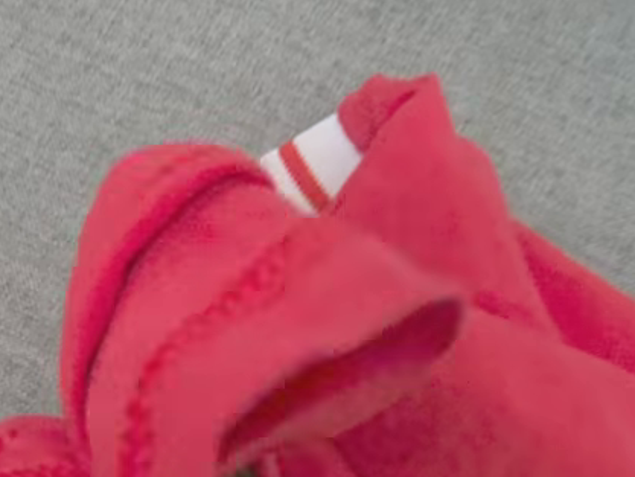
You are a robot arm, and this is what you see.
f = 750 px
1. Estimate how far from the lens the spot at (29, 317) is. I need it in m.
Around 0.144 metres.
2. Quick one: depth of the spot at (472, 121) in m?
About 0.175 metres from the camera.
3. What is the distance between the camera and the spot at (279, 25) in m?
It's about 0.180 metres away.
4. Depth to the spot at (136, 105), please. I need it in m.
0.166 metres.
5. I need to know: is the spot at (629, 142) over 0.4 metres from the camera?
No.
6. Determine whether the spot at (328, 69) is located at a distance greater than 0.097 metres from the camera.
Yes.
7. camera to the spot at (532, 265) distance pls
I need it in m.
That's 0.160 metres.
8. what's the real distance the spot at (328, 69) to the spot at (532, 265)
I need it in m.
Roughly 0.060 metres in a straight line.
